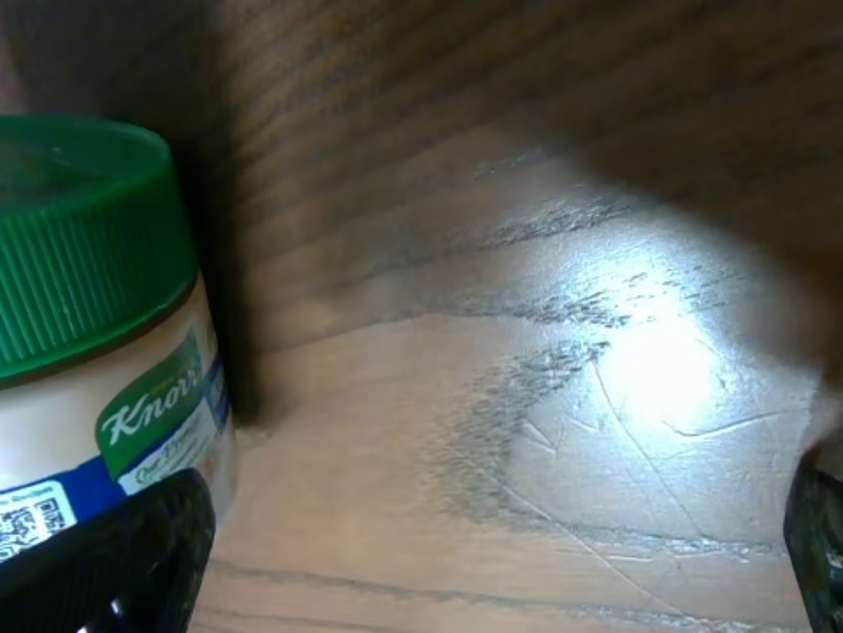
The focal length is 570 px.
[INFO] the round green-lidded jar at (x=81, y=396) horizontal side vs hand: left
